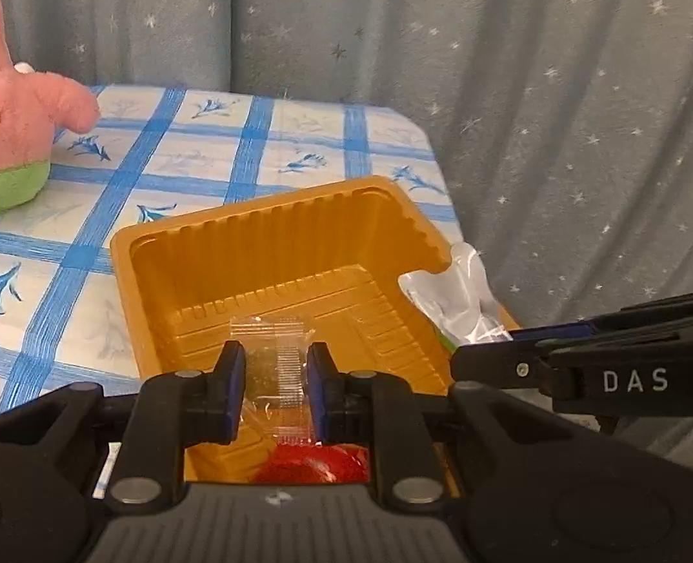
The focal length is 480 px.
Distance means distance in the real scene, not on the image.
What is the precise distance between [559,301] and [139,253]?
89.8cm

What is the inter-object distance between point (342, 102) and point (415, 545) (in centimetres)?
68.1

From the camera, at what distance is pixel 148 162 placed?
0.452 m

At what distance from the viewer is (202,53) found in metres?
0.544

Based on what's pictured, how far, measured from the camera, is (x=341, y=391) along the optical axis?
0.350 ft

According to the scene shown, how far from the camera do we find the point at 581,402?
0.435 feet

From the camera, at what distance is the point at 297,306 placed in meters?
0.355

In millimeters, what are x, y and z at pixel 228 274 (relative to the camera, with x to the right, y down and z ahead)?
(-84, -5, 336)

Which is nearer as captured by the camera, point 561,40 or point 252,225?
point 252,225

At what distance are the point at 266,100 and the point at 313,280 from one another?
32.0 cm

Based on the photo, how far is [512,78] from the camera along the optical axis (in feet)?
2.210

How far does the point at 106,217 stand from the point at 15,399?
0.625 ft

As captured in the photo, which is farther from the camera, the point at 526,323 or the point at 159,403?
the point at 526,323

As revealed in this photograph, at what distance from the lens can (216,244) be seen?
0.318 metres

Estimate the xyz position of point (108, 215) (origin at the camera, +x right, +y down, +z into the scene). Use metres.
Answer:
(-0.211, -0.057, 0.388)

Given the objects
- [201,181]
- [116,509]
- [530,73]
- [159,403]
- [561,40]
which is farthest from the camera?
[530,73]

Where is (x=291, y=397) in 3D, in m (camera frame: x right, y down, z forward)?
(-0.016, 0.035, 0.140)

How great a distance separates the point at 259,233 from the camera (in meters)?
0.332

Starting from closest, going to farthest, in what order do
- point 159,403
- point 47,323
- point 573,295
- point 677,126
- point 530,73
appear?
point 159,403
point 47,323
point 530,73
point 677,126
point 573,295

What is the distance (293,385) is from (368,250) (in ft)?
0.827

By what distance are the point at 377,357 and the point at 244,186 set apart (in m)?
0.221

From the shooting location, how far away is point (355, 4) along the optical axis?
0.574 meters

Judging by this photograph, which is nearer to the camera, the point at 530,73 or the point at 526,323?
the point at 530,73
